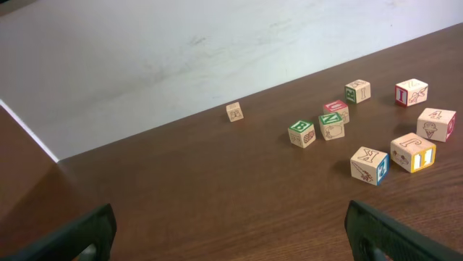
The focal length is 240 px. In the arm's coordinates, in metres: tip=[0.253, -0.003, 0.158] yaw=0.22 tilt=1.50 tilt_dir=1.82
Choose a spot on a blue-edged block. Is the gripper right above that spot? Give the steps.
Blue-edged block: at (370, 166)
Spot straight below the gripper: below the image
Gap right in the image ≈ 0.122 m
Gap up in the image ≈ 0.146 m
Image right, in the arm's axes = (cos(yaw), sin(yaw)) = (cos(0.22), sin(0.22)) = (0.976, 0.218)
Image up, in the arm's axes = (-sin(yaw), cos(yaw)) = (-0.218, 0.976)
Move = gap right × image right + gap up × image up = 0.122 × (0.976, 0.218) + 0.146 × (-0.218, 0.976) = (0.087, 0.169) m
Goal = tip + move = (0.253, -0.003) + (0.087, 0.169) = (0.340, 0.166) m
Length of the move = √(0.087² + 0.169²) = 0.190 m
Lined up (within 0.02 m)? 0.190 ≥ 0.02, so no
